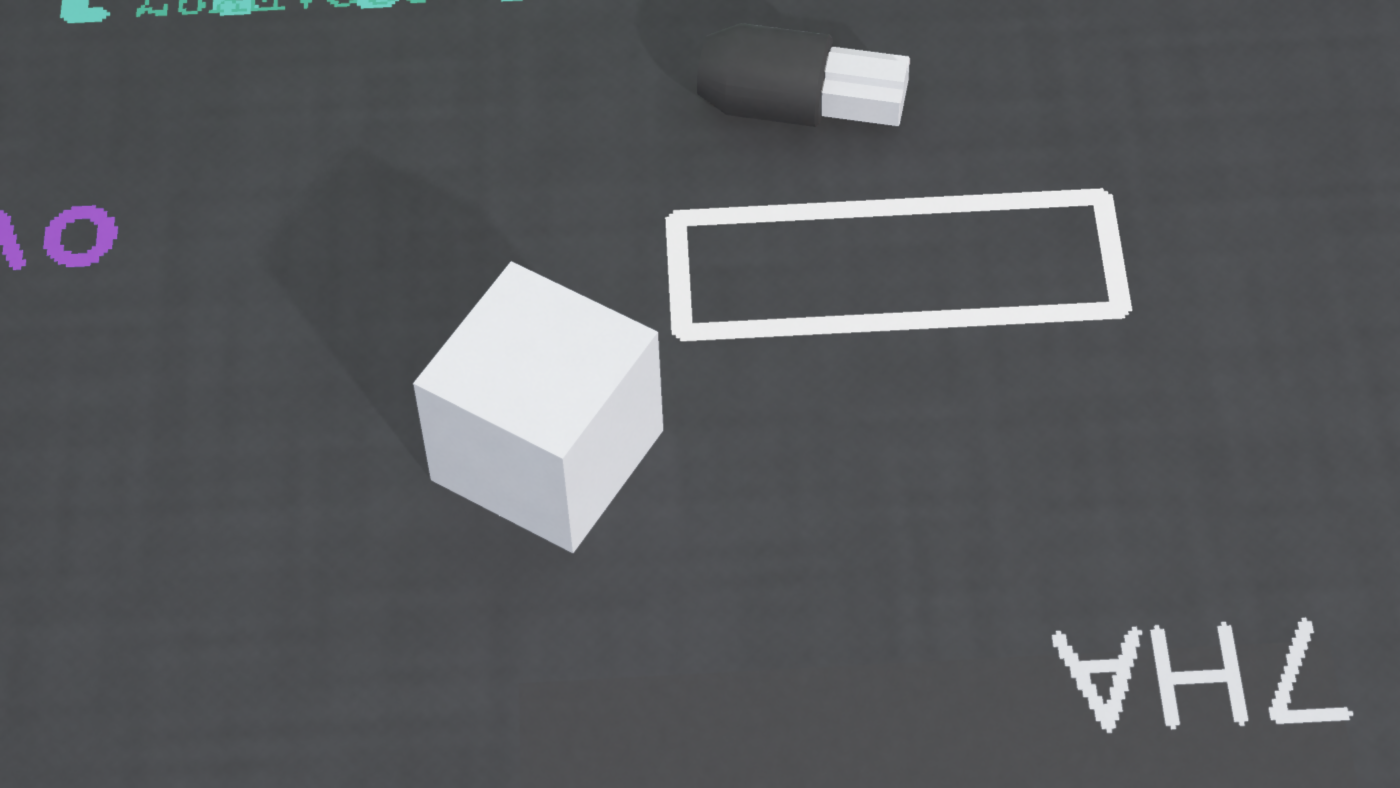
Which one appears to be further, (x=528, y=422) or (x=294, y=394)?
(x=294, y=394)

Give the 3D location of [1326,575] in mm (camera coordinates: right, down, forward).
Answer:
(106, 31, 472)

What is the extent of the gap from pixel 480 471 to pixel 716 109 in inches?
3.89

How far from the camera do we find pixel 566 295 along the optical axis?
472 mm

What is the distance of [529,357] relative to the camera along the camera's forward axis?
46.5 centimetres

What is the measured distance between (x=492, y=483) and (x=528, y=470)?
1.3 cm

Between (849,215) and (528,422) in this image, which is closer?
(528,422)

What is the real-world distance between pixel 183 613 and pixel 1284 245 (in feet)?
0.68

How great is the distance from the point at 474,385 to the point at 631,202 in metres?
0.07

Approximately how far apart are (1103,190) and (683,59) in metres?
0.09

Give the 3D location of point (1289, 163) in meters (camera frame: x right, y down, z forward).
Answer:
(0.110, -0.043, 0.523)

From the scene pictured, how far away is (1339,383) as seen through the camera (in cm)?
49.4

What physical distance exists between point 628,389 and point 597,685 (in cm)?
4.9

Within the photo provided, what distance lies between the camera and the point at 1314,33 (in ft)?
1.78

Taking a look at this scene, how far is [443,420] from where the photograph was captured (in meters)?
0.47

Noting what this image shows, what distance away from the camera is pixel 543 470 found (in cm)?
46.0

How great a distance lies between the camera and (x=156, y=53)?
54.4 centimetres

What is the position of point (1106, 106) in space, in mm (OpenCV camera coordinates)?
(77, -55, 532)

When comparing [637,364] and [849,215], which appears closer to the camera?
[637,364]

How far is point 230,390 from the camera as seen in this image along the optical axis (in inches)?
19.62

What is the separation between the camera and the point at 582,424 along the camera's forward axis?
0.46 m
